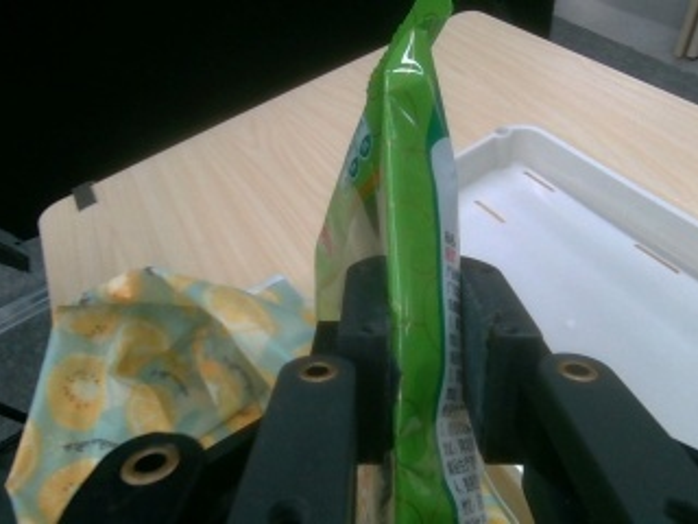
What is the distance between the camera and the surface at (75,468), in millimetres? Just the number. 263
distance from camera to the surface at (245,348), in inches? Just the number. 9.5
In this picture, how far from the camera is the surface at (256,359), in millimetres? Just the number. 241
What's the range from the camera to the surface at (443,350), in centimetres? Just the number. 8.5
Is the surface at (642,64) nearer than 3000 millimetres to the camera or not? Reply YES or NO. YES
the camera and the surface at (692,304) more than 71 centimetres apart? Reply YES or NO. NO
